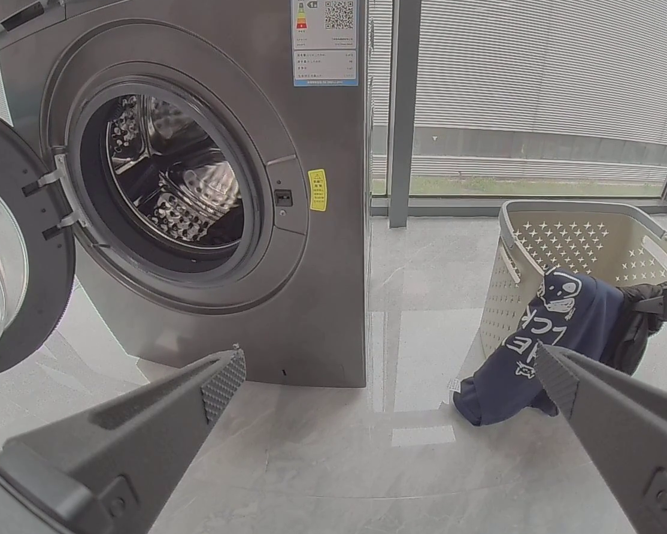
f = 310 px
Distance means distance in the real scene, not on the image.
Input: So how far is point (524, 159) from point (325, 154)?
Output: ~111.1 cm
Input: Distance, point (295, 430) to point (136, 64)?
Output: ~66.2 cm
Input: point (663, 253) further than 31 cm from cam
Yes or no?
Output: yes
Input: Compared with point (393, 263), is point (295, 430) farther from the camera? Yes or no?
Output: no
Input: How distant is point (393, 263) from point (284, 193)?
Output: ~65.7 cm
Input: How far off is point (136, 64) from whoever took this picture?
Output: ~29.2 cm
